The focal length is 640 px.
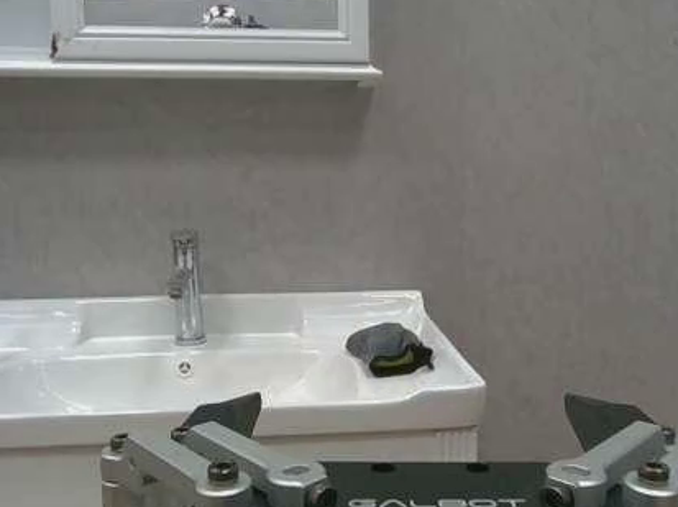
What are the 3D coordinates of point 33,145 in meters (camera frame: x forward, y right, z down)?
(1.093, -0.505, -0.180)

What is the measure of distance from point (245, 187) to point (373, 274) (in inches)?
10.67

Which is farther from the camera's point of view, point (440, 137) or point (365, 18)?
point (440, 137)

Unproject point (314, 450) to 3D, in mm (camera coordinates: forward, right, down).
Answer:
(705, -27, 217)

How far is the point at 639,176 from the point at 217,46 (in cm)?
77.6

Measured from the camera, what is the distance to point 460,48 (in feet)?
3.636

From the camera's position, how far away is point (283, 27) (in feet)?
3.345

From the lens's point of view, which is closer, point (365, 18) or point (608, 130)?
point (365, 18)

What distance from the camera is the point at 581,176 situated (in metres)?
1.146

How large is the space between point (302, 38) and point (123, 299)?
1.730 ft

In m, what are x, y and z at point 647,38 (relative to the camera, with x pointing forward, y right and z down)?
(1.122, 0.558, -0.390)

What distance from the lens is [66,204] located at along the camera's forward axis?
43.62 inches

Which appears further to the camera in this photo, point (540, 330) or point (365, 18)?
point (540, 330)

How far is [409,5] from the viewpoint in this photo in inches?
43.12

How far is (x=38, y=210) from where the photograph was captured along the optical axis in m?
1.107

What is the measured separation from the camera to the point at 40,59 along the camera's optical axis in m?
0.975

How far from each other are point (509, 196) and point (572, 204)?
12.0cm

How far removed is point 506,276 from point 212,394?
0.555 metres

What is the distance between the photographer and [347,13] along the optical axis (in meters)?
0.985

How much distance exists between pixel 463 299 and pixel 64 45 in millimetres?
768

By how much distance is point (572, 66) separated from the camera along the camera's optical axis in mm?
1121
